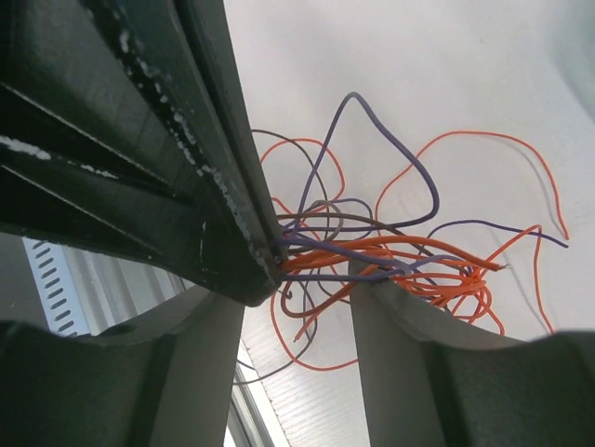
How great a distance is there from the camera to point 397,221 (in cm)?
30.5

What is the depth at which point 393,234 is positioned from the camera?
298mm

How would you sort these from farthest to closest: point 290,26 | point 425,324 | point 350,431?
point 290,26, point 350,431, point 425,324

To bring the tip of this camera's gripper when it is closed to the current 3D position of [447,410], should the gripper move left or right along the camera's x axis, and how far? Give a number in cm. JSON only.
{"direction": "right", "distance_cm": 2.5}

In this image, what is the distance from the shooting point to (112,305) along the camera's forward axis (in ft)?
1.085

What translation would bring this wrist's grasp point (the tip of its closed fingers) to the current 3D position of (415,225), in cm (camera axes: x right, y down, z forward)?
(9.5, -1.4, 15.2)

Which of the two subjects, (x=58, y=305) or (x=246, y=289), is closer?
(x=246, y=289)

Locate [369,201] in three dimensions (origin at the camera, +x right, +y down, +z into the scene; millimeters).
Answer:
(58, -17, 311)

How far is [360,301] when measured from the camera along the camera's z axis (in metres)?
0.127

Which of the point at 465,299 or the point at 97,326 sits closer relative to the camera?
the point at 465,299

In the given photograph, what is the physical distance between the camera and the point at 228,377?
0.117 m

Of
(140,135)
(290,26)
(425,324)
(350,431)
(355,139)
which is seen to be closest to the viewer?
(140,135)

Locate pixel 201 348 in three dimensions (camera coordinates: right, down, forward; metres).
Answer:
(-0.024, 0.031, 0.087)

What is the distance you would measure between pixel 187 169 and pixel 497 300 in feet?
0.933

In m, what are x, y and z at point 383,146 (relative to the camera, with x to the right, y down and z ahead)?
(0.072, -0.065, 0.318)

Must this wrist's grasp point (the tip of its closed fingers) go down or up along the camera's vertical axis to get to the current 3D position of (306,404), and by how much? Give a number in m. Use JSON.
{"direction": "down", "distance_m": 0.130}

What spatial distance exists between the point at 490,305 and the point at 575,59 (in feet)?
0.713

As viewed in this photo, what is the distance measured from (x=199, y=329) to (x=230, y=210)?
0.104ft

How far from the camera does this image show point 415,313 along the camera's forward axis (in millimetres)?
90

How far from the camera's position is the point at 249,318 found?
310mm

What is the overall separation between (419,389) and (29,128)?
81 mm

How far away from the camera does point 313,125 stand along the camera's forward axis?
33.2 centimetres

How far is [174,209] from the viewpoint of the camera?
2.88 inches

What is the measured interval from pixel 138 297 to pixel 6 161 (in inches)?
11.42

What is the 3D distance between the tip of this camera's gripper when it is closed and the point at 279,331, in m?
0.172

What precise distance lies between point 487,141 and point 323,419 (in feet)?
0.862
